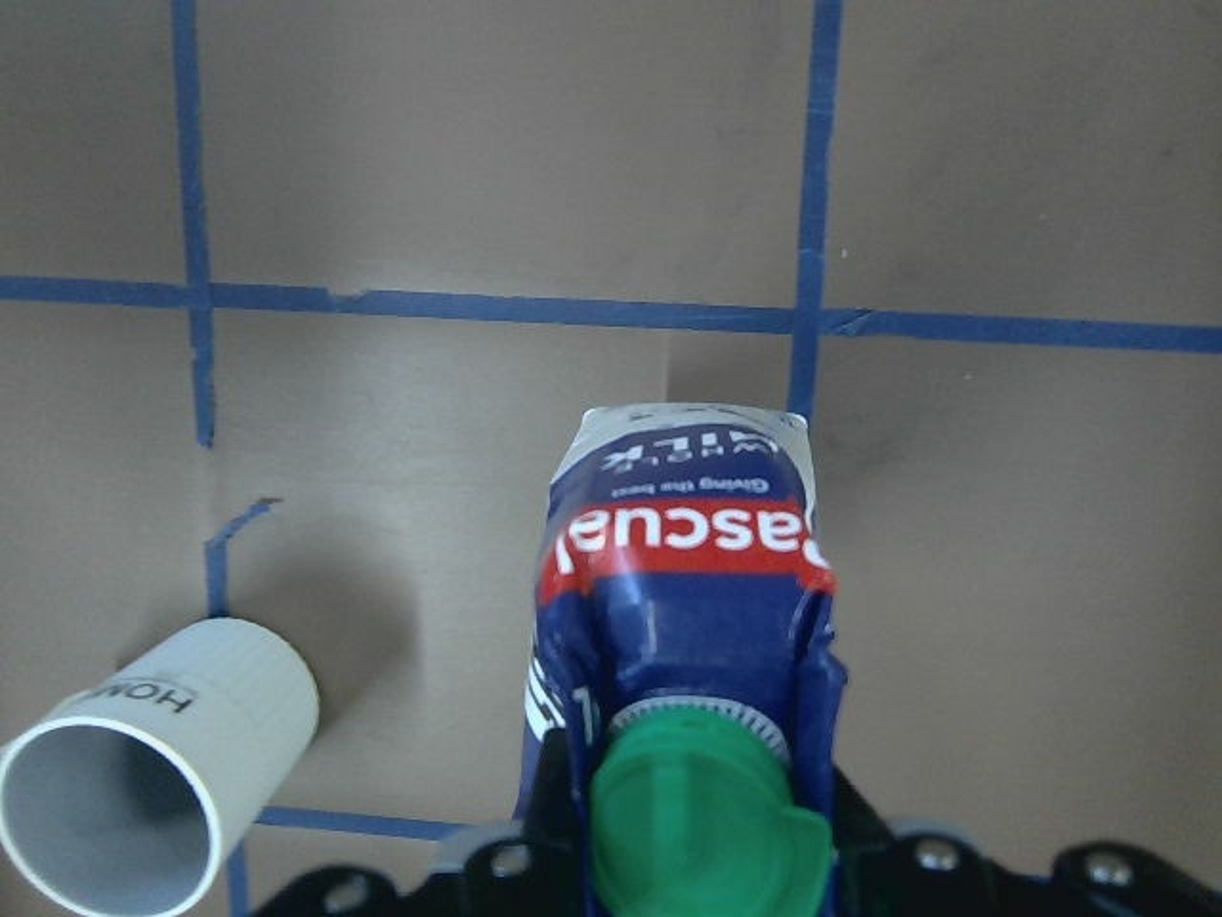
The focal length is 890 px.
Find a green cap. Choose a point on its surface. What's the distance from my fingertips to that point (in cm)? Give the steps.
Where the fingertips would meet: pixel (680, 778), depth ≈ 16.0 cm
Green cap: pixel (701, 835), depth ≈ 11.9 cm
Forward = object depth - fingertip depth = 11.9 - 16.0 = -4.1 cm
Right of the fingertips ≈ 0.0 cm
Down from the fingertips ≈ -0.7 cm
Distance = √(forward² + right² + down²) = √((-4.1)² + 0.0² + (-0.7)²) = 4.2 cm
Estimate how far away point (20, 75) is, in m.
0.348
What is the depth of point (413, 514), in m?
0.373
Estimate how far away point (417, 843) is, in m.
0.409
